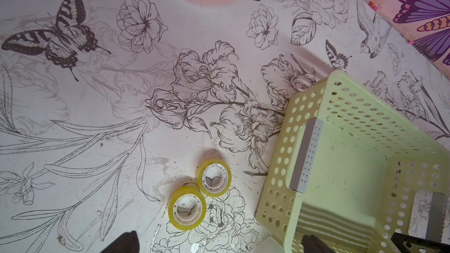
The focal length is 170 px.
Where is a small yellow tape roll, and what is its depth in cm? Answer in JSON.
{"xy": [213, 175], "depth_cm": 24.2}
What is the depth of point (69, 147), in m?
0.189
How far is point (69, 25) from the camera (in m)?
0.190
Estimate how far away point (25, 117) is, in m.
0.177
